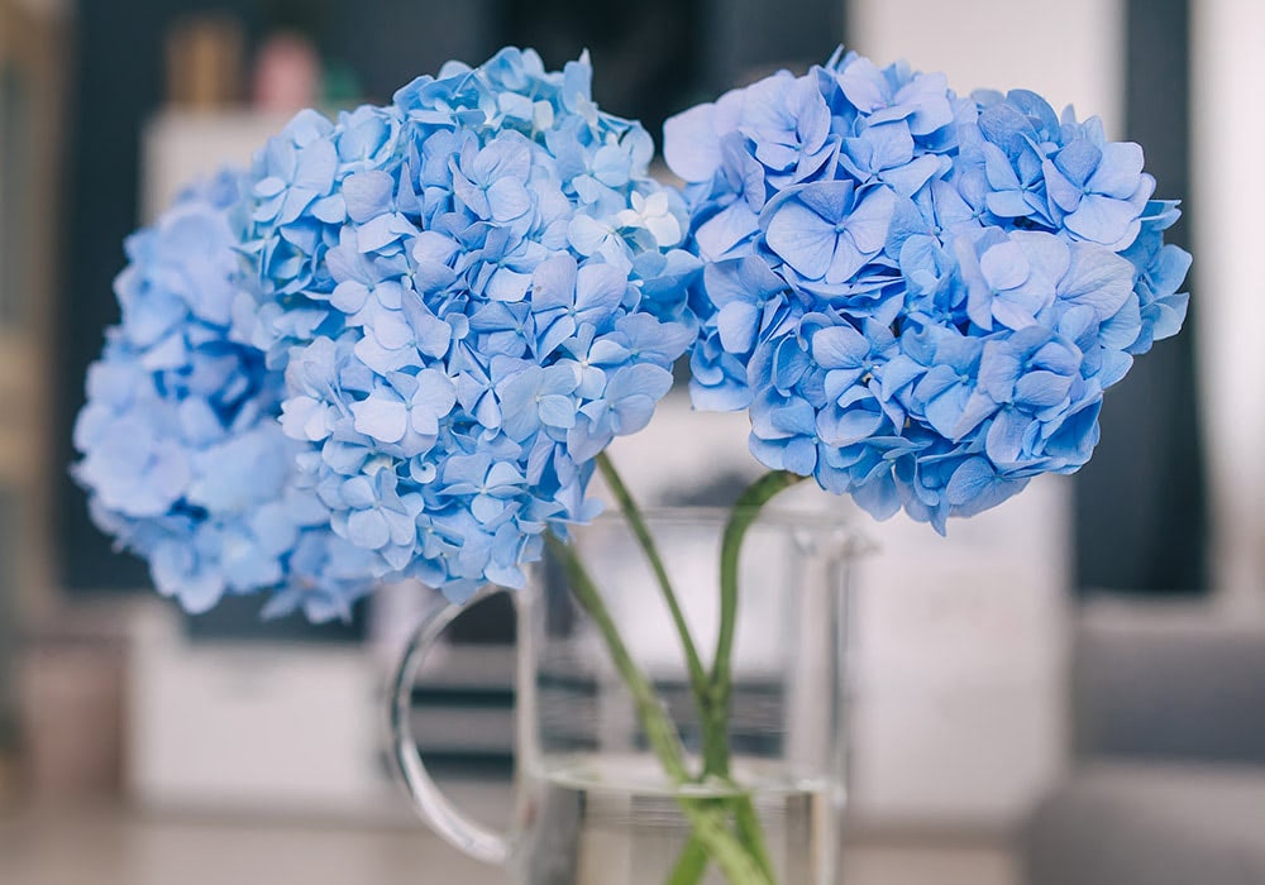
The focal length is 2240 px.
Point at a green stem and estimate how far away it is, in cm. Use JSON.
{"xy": [729, 612], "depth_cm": 70.0}
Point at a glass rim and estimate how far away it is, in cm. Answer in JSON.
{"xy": [726, 512], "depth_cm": 71.0}
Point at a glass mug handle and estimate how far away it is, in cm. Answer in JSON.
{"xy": [413, 759], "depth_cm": 73.4}
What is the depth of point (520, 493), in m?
0.625
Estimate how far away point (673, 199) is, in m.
0.671
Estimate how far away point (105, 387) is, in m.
0.729
